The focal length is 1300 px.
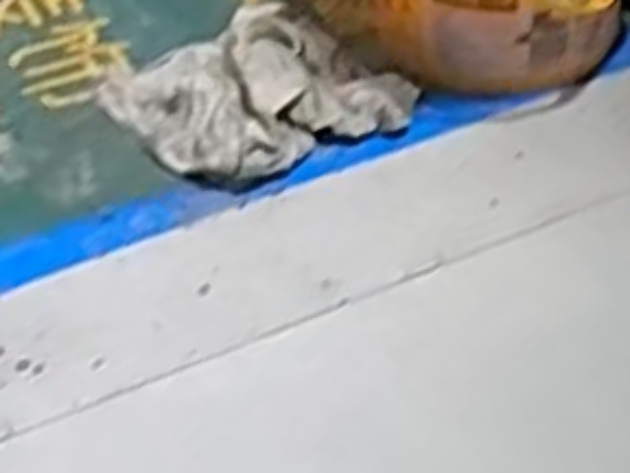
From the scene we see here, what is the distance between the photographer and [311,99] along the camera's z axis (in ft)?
3.32

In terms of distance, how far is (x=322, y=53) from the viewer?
1094 mm

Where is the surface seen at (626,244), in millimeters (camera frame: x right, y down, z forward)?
(220, 6, 905)

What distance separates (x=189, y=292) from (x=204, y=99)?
0.18 m

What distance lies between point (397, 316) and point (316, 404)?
82mm

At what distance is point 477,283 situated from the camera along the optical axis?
900mm

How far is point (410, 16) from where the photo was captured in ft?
3.48

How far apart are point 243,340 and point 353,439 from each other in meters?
0.10

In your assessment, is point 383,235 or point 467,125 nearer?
point 383,235

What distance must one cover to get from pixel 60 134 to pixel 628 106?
453mm

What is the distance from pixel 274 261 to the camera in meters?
0.93

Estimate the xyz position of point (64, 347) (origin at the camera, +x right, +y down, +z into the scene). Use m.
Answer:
(-0.161, 0.070, 0.887)

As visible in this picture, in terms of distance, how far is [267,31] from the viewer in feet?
3.60

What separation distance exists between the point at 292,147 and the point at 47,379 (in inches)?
9.96

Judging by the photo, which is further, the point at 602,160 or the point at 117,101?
the point at 117,101

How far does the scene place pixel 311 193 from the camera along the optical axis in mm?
986

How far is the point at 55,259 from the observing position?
0.95 meters

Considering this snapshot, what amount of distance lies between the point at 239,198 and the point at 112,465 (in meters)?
0.23

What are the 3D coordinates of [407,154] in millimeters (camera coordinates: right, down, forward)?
(73, -64, 1014)

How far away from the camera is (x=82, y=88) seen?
109.8cm
